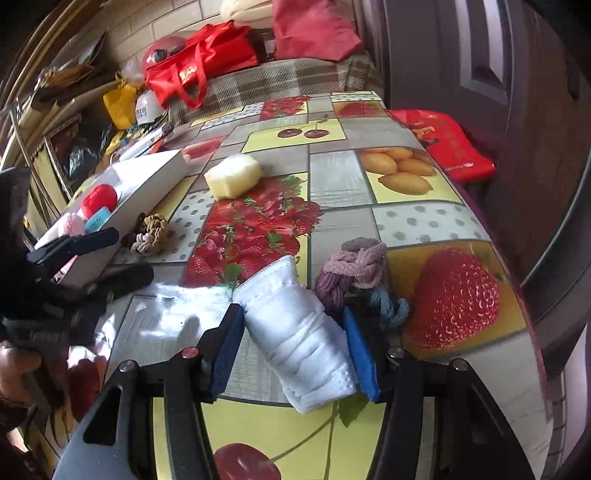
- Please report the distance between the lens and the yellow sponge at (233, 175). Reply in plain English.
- The yellow sponge at (233, 175) appears at a camera distance of 220 mm.
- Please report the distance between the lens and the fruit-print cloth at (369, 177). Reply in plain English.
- The fruit-print cloth at (369, 177) appears at a camera distance of 218 mm.
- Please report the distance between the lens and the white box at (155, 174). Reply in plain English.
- The white box at (155, 174) appears at a camera distance of 251 mm.
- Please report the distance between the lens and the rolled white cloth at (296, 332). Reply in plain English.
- The rolled white cloth at (296, 332) appears at a camera distance of 91 mm.
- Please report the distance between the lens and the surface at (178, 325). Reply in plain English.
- The surface at (178, 325) appears at a camera distance of 145 mm.
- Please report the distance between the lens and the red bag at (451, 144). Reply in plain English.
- The red bag at (451, 144) appears at a camera distance of 431 mm.
